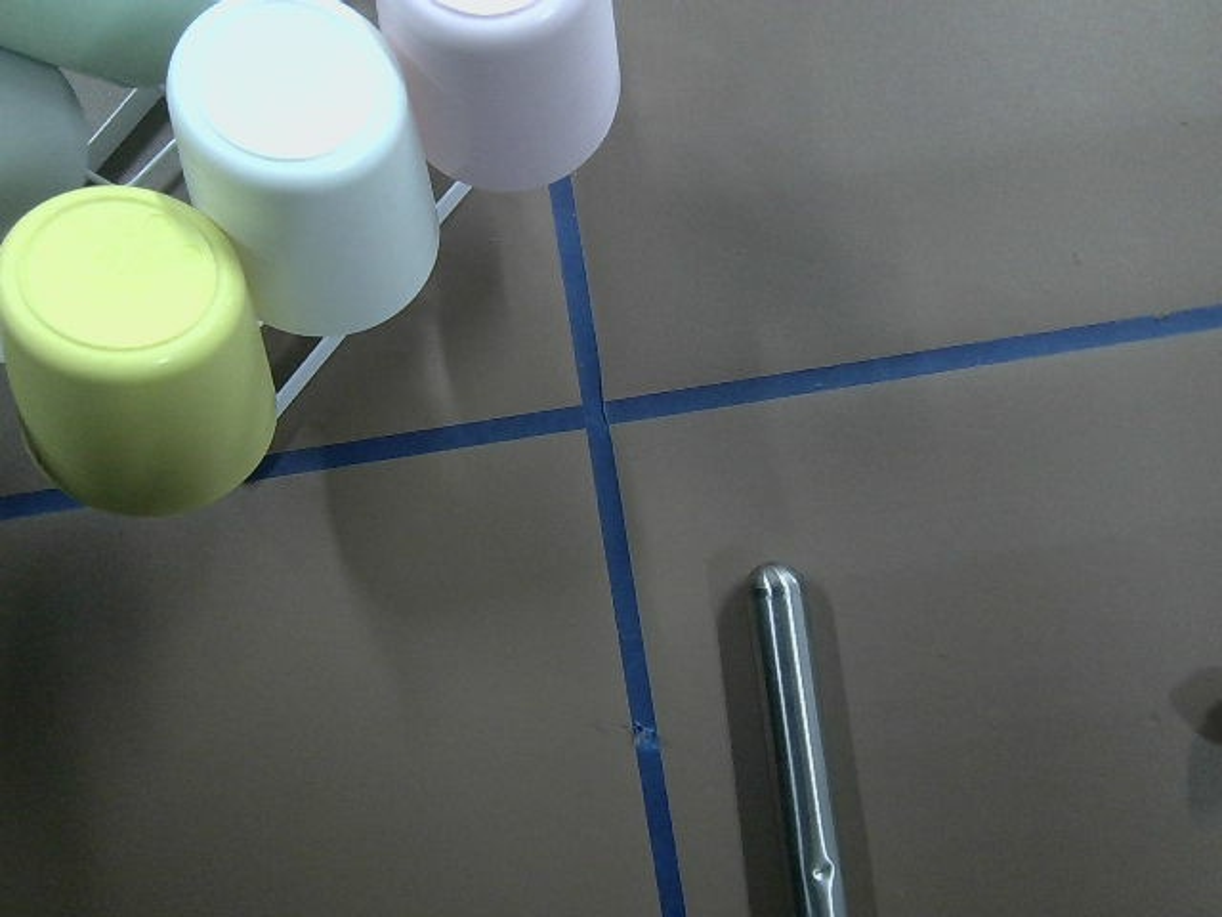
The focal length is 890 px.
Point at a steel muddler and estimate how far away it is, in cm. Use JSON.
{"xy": [800, 746], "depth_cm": 34.7}
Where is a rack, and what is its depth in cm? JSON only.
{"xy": [308, 371], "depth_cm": 36.4}
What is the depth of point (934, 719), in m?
0.363
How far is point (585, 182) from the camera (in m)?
0.369
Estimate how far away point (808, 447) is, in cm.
36.5
